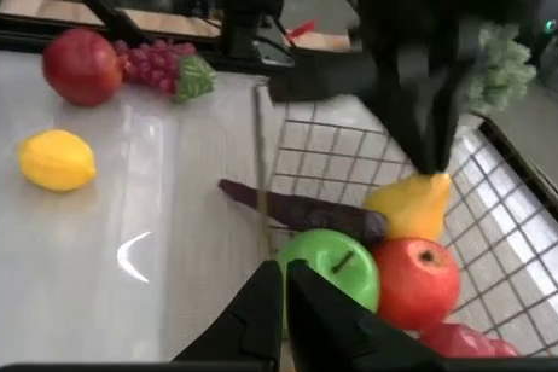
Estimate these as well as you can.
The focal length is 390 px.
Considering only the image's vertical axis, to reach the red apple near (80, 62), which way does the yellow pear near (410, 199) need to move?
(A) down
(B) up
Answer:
B
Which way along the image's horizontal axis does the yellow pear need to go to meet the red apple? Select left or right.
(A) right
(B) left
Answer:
B
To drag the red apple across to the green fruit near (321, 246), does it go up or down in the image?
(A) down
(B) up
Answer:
A
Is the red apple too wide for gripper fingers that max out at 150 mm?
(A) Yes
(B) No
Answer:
B
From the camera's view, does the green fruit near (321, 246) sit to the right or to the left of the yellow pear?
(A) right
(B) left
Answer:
B
